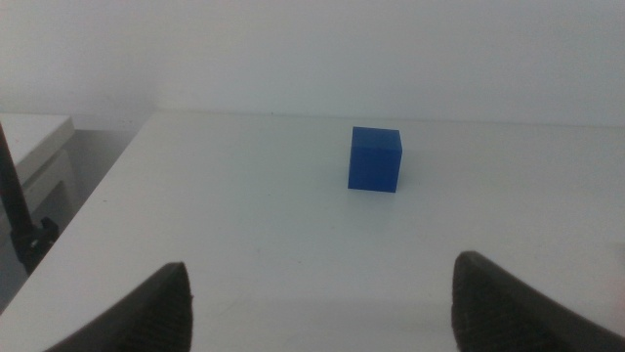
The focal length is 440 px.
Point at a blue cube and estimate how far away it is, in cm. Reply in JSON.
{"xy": [375, 159], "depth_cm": 44.4}
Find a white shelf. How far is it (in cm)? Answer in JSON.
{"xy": [33, 147], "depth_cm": 53.8}
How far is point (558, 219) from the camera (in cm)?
43.5
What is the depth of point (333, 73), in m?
0.610
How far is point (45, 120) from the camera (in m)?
0.603
